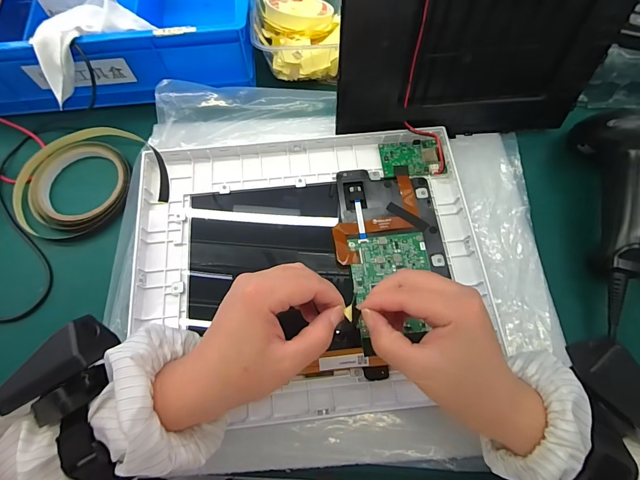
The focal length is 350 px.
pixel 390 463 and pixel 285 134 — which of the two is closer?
pixel 390 463

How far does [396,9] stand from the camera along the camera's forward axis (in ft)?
0.861

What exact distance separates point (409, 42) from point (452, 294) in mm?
211

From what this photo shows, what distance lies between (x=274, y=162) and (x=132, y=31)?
18.0 cm

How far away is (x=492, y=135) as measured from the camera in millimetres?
379

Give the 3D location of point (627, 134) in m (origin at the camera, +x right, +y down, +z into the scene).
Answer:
(0.285, -0.098, 0.323)

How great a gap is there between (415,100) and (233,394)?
0.295 meters

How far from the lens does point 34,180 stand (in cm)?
35.5

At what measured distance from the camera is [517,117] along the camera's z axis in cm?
36.6

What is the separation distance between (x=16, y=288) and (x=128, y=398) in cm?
23.0

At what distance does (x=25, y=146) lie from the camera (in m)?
0.384

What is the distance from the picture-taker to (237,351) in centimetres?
19.2

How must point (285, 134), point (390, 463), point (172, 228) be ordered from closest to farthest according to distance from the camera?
point (390, 463) → point (172, 228) → point (285, 134)

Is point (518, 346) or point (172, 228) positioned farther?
point (172, 228)

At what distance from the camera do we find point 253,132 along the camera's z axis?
372 millimetres

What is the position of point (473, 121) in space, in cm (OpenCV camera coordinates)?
(16.1, -12.5, 36.5)

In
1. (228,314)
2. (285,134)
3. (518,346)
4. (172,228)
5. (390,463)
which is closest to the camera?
(228,314)

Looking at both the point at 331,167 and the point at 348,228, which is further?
the point at 331,167

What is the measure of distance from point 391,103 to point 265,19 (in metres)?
0.203

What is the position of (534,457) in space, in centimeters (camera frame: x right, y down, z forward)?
(12.4, 12.5, 20.1)

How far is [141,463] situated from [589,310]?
0.368m

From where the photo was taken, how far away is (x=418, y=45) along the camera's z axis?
0.292m

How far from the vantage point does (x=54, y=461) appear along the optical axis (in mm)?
203
